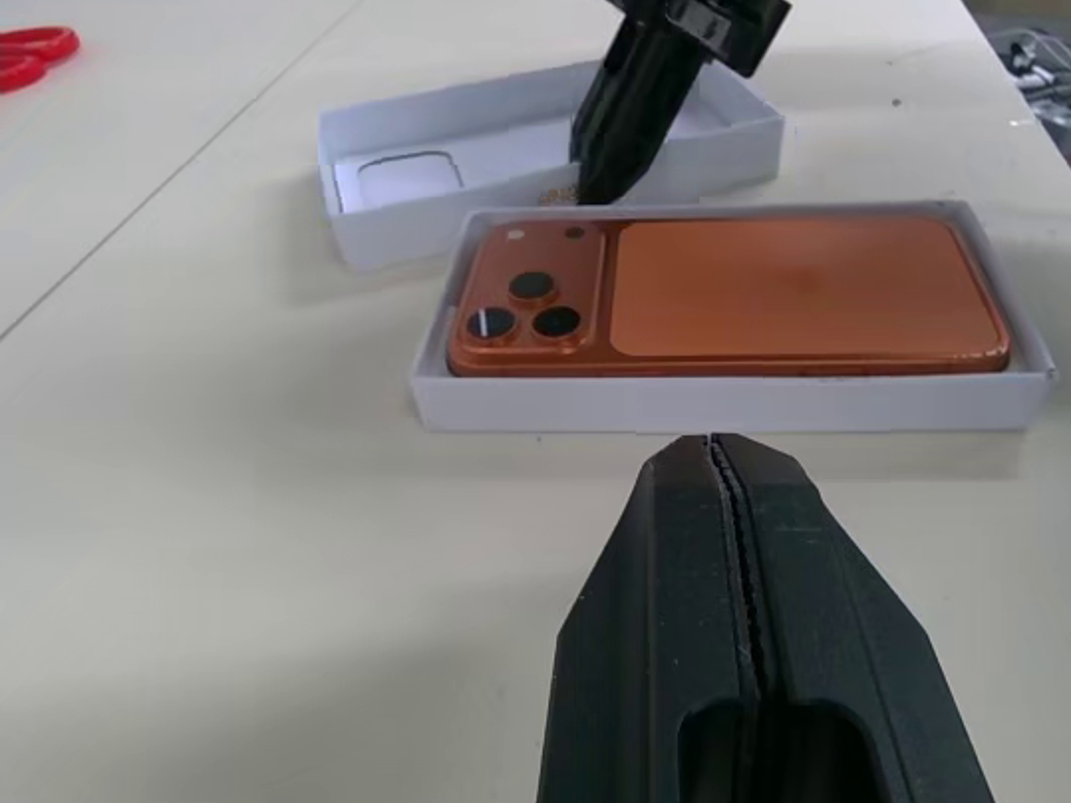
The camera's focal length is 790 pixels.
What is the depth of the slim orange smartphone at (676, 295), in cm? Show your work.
Real size ≈ 15.5 cm
Opposite edges: (461, 297), (990, 294)
Size in the image = √((990 - 461)² + (297 - 294)²) = 529 px
Depth = focal length × real size / size in the image = 790 × 15.5 / 529 = 23.1 cm
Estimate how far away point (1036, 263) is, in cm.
27.6
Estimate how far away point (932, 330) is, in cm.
21.5
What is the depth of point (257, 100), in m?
0.41
